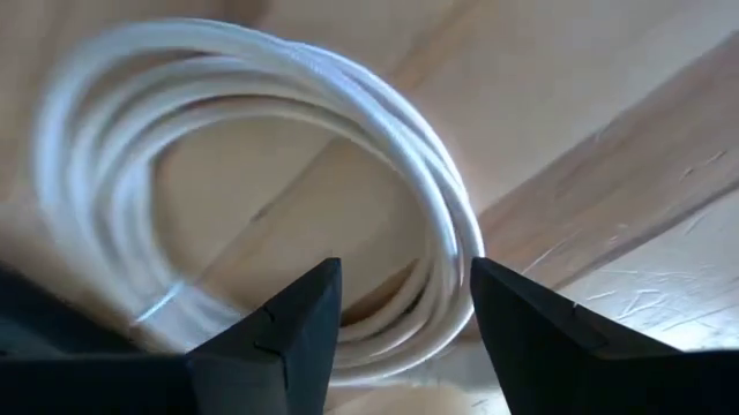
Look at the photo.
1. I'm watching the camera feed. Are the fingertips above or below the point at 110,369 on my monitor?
above
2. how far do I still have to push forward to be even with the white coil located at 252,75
approximately 0.012 m
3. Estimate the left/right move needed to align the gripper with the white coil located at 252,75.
left 0.044 m
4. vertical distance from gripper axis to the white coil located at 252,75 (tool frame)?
up 0.054 m
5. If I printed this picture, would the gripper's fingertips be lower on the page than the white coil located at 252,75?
yes
